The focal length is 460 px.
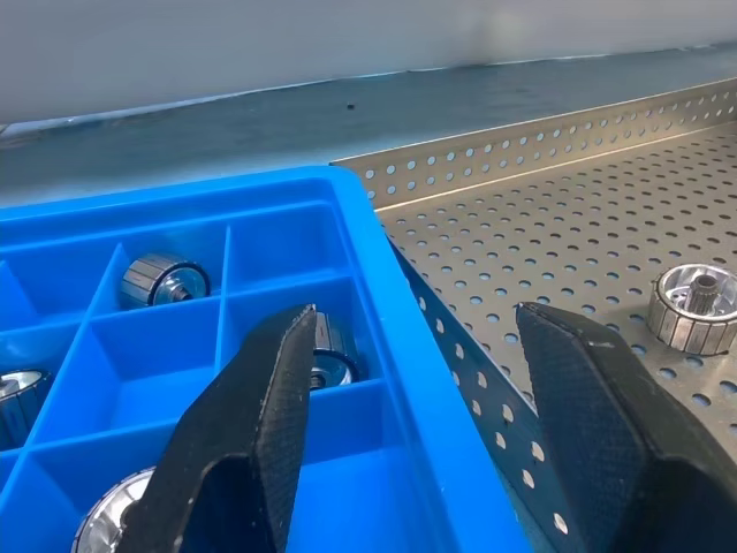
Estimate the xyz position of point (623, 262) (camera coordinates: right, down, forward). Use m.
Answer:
(0.147, -0.011, 0.258)

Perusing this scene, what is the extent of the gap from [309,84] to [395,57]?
0.370 ft

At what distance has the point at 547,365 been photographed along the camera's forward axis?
3.44 inches

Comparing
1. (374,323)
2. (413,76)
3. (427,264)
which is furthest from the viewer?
(413,76)

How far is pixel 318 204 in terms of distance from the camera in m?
0.22

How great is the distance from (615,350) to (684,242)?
0.812 ft

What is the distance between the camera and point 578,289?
9.47 inches

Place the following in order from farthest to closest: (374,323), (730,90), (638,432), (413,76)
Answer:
(413,76)
(730,90)
(374,323)
(638,432)

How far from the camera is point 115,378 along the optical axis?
0.18 m

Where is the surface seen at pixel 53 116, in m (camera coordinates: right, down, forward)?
(-0.348, -0.181, 0.492)

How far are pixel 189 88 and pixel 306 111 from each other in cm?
14.7

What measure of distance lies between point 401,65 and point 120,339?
51.1 centimetres

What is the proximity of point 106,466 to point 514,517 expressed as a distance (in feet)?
0.38

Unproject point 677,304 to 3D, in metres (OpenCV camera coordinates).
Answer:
(0.141, 0.011, 0.203)

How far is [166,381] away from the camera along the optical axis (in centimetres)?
18.5

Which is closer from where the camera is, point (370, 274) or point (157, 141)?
point (370, 274)

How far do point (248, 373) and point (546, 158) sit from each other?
0.34m

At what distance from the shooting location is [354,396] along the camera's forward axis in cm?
14.0

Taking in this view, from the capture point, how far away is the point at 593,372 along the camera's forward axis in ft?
0.23

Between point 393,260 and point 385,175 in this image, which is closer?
point 393,260

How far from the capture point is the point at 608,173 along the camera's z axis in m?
0.34

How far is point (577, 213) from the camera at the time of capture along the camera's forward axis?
30.5 centimetres

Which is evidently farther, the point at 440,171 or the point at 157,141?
the point at 157,141
